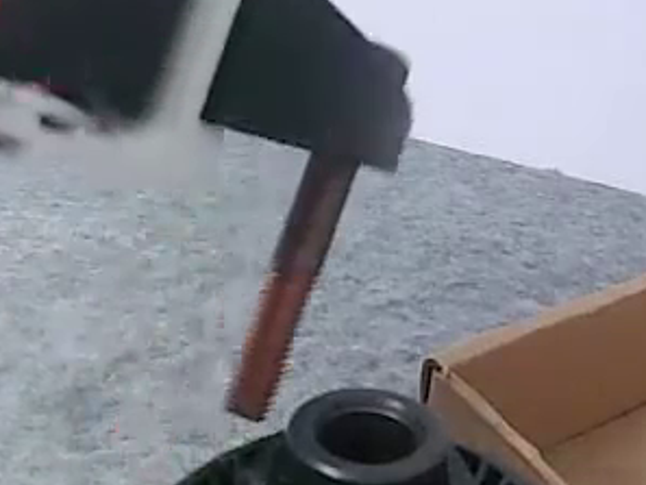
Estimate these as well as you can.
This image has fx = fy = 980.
**Question:** From where this photo was taken, how far away is the bolt @ (286, 292)? Give it in mm.
**Answer:** 179

**Question:** Is the spot at pixel (536, 131) less than 200 millimeters from the camera? Return a boolean.
**Answer:** false

**Question:** Give me the range from the camera to the spot at pixel (277, 168). Give it in mm.
**Answer:** 459

**Question:** How far is it from the bolt @ (286, 292) over to the spot at pixel (540, 409)? Give it in mm.
**Answer:** 95

